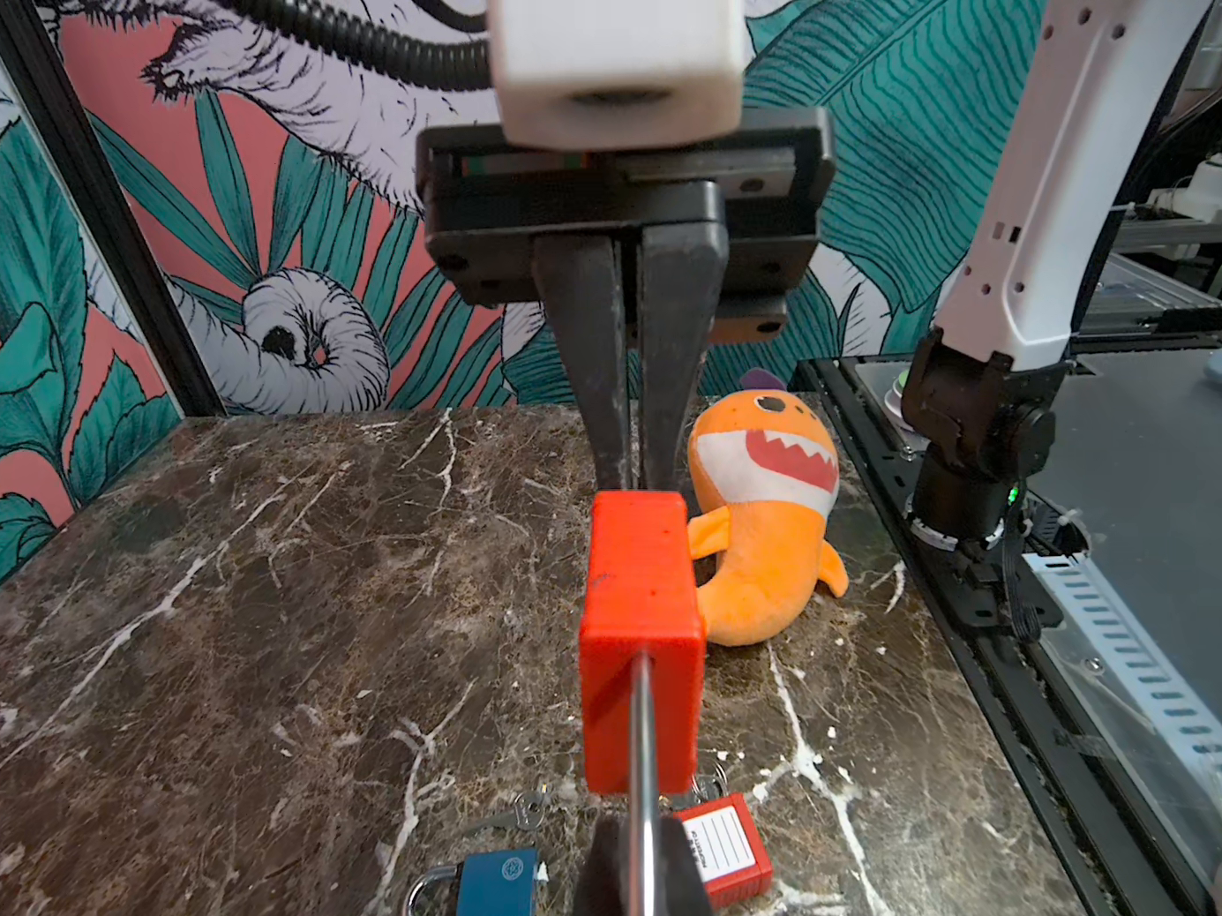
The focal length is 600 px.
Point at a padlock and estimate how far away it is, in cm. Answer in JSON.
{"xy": [497, 876], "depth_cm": 28.1}
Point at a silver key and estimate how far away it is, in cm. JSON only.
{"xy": [521, 818], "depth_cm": 31.5}
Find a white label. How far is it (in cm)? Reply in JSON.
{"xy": [715, 832], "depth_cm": 28.7}
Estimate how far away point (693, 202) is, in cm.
13.5
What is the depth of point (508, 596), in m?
0.442
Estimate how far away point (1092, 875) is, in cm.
29.0
